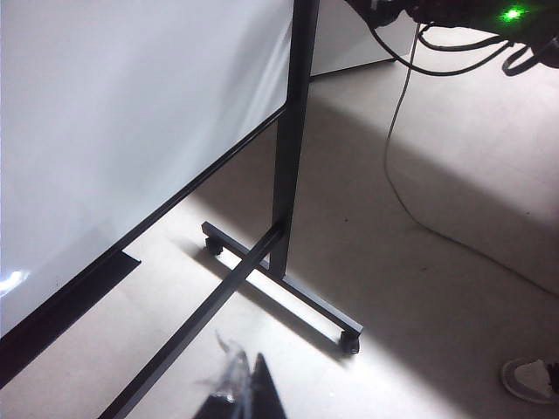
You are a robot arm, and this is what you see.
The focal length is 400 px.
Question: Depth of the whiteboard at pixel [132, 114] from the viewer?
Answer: 13.7 inches.

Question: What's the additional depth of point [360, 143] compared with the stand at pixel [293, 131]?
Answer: 35.0 inches.

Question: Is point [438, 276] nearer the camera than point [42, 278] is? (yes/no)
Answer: No.

